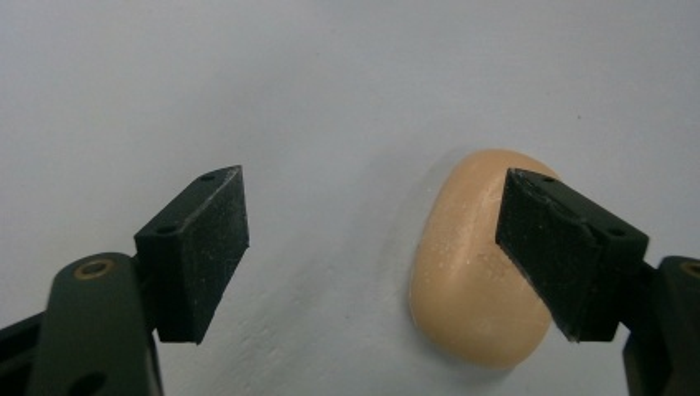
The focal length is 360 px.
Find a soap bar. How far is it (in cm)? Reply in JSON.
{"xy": [479, 312], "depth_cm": 13.4}
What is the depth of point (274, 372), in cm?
14.6
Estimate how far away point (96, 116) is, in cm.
18.4
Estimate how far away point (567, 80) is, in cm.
19.9
